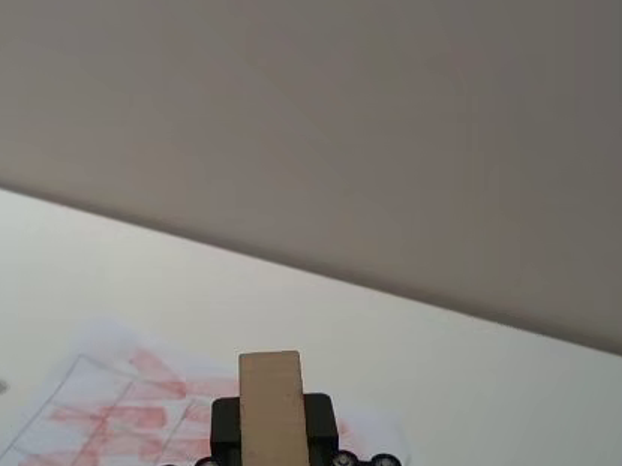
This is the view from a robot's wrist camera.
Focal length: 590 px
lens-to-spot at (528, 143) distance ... 12.6 in
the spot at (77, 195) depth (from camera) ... 18.6 in
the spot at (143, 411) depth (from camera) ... 12.9 in
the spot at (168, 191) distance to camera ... 17.1 in
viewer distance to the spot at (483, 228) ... 14.2 in
